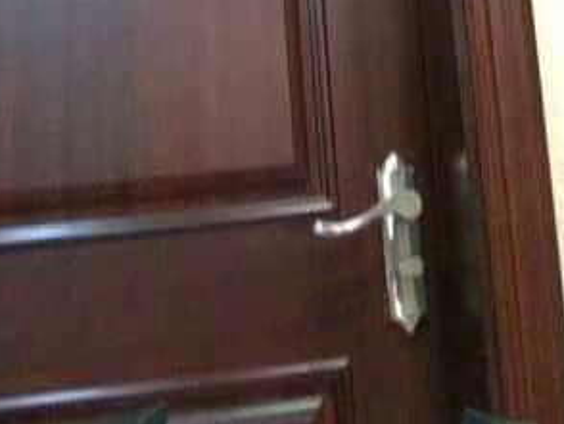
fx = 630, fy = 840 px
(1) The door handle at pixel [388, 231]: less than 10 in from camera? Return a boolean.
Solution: false
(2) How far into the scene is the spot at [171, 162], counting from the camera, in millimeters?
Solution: 703 mm
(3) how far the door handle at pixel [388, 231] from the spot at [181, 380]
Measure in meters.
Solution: 0.258 m
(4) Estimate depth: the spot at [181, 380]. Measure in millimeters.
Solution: 678 mm
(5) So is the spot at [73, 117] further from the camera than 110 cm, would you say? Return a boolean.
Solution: false
